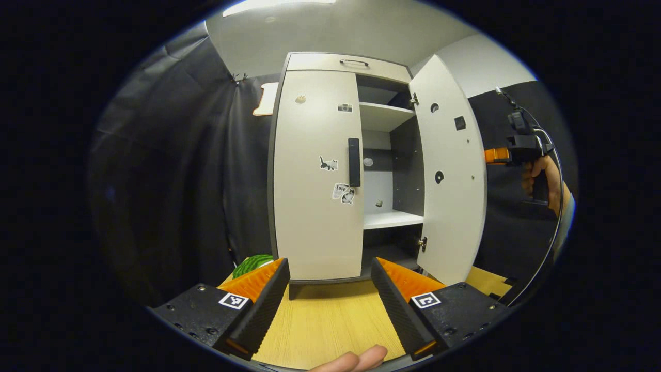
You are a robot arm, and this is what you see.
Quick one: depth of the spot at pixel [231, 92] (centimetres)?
71.7
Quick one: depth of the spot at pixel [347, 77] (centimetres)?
43.2
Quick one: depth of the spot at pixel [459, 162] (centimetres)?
32.8
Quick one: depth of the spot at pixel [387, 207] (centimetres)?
76.9
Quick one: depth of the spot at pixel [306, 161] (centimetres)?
42.4
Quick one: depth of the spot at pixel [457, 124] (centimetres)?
30.6
